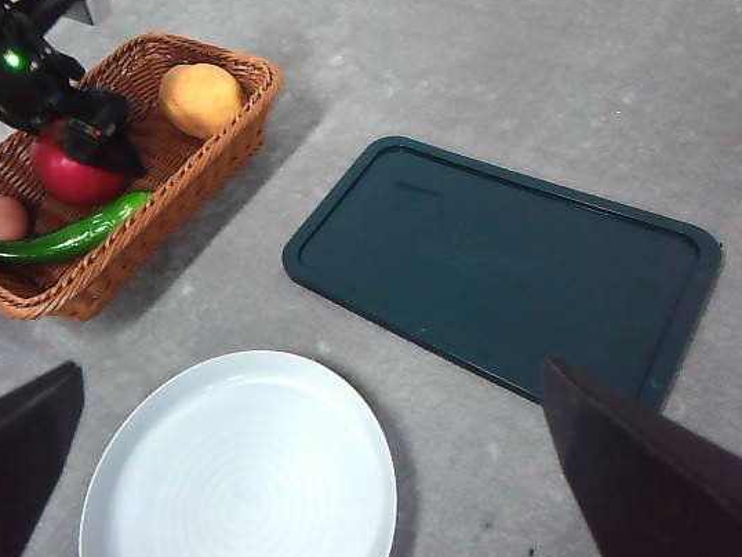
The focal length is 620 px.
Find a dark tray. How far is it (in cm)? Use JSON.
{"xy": [504, 270], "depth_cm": 42.8}
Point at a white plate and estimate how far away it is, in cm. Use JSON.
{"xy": [253, 459], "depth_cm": 38.1}
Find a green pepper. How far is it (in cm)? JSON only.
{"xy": [82, 236], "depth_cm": 48.8}
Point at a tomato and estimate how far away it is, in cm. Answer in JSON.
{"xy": [69, 181], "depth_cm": 50.7}
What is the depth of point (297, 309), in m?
0.449
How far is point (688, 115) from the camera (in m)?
0.485
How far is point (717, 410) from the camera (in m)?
0.348
